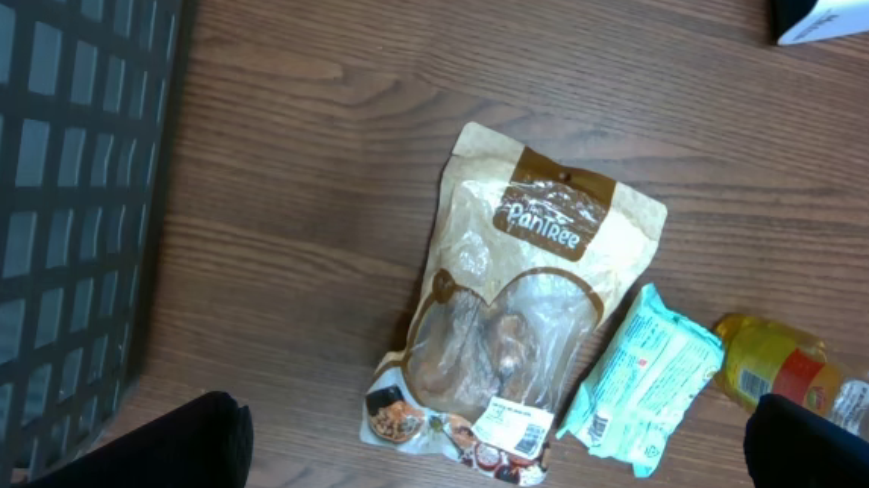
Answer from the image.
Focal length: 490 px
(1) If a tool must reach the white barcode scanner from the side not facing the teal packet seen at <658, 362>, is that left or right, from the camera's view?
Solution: right
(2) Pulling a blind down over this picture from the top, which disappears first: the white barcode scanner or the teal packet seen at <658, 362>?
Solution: the white barcode scanner
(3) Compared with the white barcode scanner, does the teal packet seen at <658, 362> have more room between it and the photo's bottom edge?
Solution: no
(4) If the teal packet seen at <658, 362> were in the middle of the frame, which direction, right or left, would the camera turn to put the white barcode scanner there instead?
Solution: right
